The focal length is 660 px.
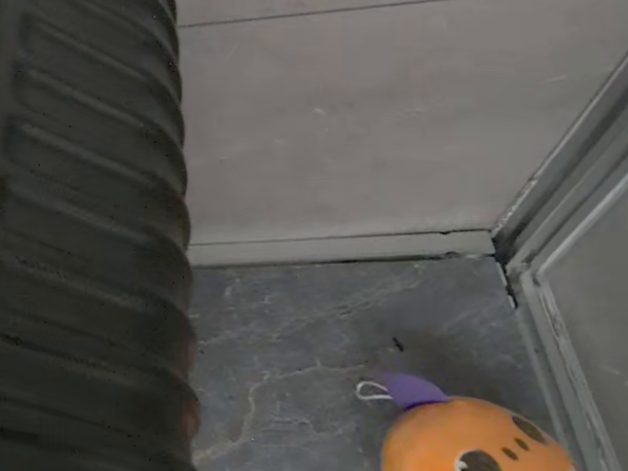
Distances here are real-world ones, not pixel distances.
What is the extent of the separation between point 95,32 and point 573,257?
0.494 meters

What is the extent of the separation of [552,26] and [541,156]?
12.1cm

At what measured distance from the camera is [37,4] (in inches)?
8.05

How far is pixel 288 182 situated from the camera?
1.825ft

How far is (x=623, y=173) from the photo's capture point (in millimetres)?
581

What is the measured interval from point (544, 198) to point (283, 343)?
22.0 centimetres

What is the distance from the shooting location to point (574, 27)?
19.47 inches

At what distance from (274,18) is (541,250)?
1.062 feet

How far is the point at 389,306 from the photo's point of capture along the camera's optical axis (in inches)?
23.87

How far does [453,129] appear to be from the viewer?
0.545 metres

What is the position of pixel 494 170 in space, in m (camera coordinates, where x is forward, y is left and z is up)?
(0.594, -0.121, 0.045)

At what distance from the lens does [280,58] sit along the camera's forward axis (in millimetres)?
452

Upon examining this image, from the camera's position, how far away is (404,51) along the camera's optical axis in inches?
18.62

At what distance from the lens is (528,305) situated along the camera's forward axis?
0.645 metres

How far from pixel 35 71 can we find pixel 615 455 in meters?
0.546

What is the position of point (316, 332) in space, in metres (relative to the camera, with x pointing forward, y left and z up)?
(0.581, 0.002, -0.074)

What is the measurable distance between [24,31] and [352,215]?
1.413 feet

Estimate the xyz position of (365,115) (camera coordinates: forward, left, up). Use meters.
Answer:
(0.515, -0.029, 0.078)
